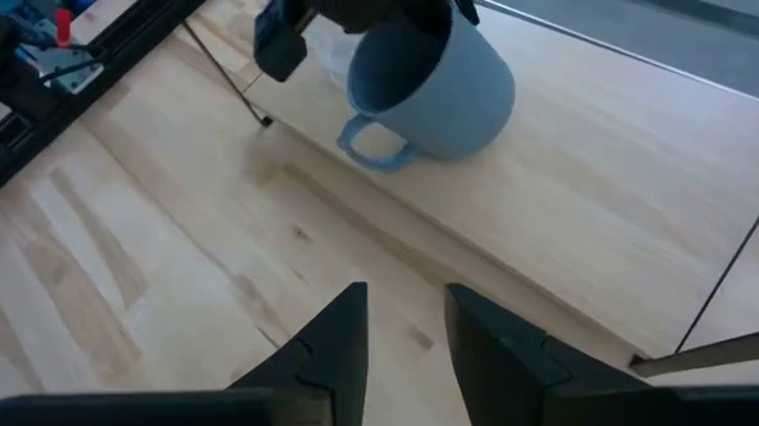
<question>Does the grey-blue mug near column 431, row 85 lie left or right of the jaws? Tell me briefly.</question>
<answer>Relative to my fingers, the grey-blue mug near column 431, row 85 is on my right.</answer>
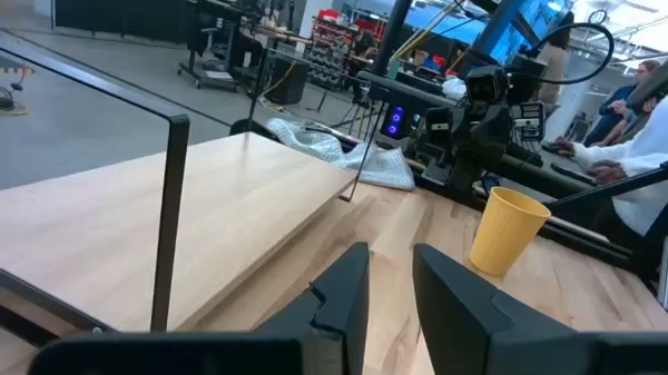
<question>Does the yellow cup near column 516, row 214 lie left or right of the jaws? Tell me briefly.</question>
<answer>Relative to my fingers, the yellow cup near column 516, row 214 is on my right.</answer>
